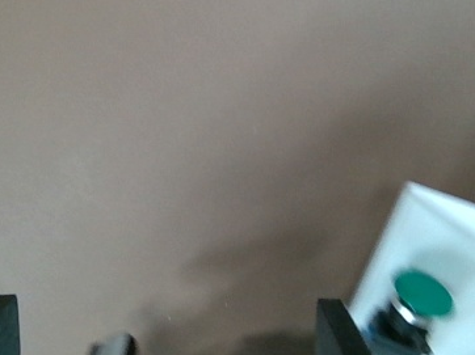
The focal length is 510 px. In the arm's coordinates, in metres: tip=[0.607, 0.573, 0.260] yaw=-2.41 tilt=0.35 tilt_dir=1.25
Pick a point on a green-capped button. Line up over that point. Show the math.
Green-capped button: pixel (433, 301)
Going straight down, the gripper lands at: (289, 111)
Error right in the picture: about 0.110 m
Error up in the picture: about -0.102 m
Picture right, in the arm's axes = (cos(yaw), sin(yaw)) = (cos(-2.41), sin(-2.41)) = (-0.744, -0.668)
Picture up, in the arm's axes = (-sin(yaw), cos(yaw)) = (0.668, -0.744)
Move = error right * picture right + error up * picture up = 0.110 * (-0.744, -0.668) + (-0.102) * (0.668, -0.744) = (-0.150, 0.002) m
New position = tip + move = (0.607, 0.573) + (-0.150, 0.002) = (0.457, 0.575) m
Distance to move = sqrt((-0.150)^2 + 0.002^2) = 0.150 m
Already lined up (within 0.02 m)? 0.150 >= 0.02, so no
